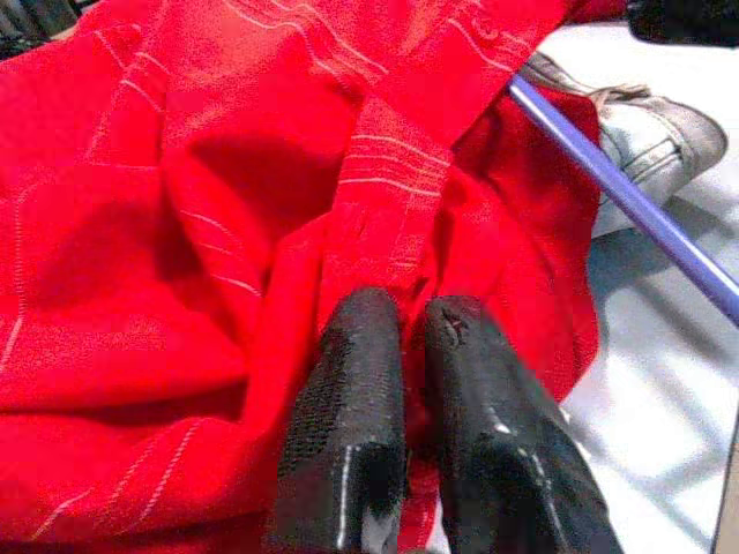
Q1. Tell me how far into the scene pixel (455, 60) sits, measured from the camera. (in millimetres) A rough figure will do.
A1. 134 mm

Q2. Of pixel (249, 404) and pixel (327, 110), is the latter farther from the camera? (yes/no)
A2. Yes

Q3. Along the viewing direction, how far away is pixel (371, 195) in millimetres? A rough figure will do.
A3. 111 mm

